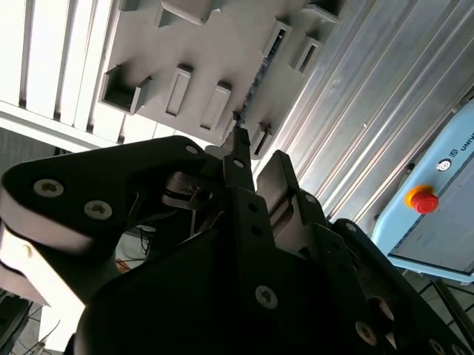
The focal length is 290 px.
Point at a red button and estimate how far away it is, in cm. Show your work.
Location: (424, 201)
Opposite edges: (414, 207), (435, 196)
Span in the image = √((435 - 414)² + (207 - 196)²) = 24 px
Real span ≈ 2.8 cm
Distance from the camera = focal length × real span / span in the image = 290 × 2.8 / 24 = 33.8 cm
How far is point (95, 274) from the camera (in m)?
0.07
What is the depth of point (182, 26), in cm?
30.4
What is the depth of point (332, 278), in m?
0.08
